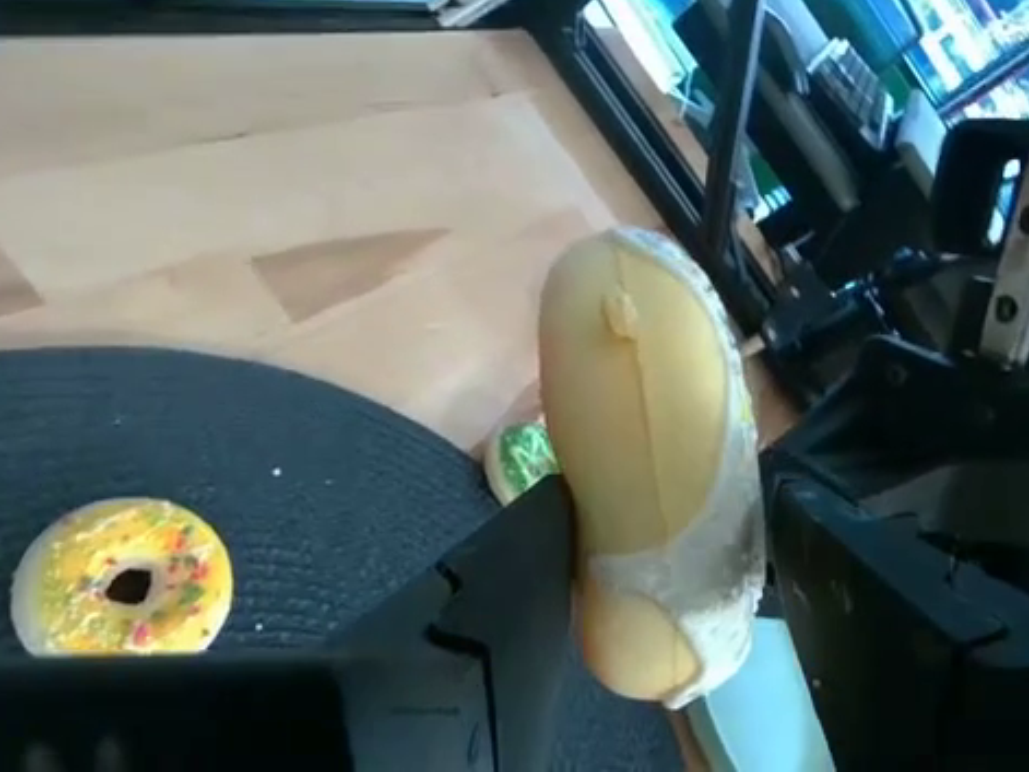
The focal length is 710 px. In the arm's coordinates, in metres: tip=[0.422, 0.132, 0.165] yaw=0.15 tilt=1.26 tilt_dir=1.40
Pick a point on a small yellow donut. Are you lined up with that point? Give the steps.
Small yellow donut: at (123, 578)
Where the gripper would land if it went straight down: (237, 742)
Offset right in the image ≈ -0.047 m
Offset up in the image ≈ 0.024 m
Image right, in the arm's axes = (cos(yaw), sin(yaw)) = (cos(0.15), sin(0.15)) = (0.989, 0.149)
Image up, in the arm's axes = (-sin(yaw), cos(yaw)) = (-0.149, 0.989)
Move = offset right × image right + offset up × image up = -0.047 × (0.989, 0.149) + 0.024 × (-0.149, 0.989) = (-0.050, 0.017) m
Target = tip + move = (0.422, 0.132) + (-0.050, 0.017) = (0.372, 0.149) m
Length of the move = √((-0.050)² + 0.017²) = 0.053 m
Lined up (within 0.02 m)? 0.053 ≥ 0.02, so no
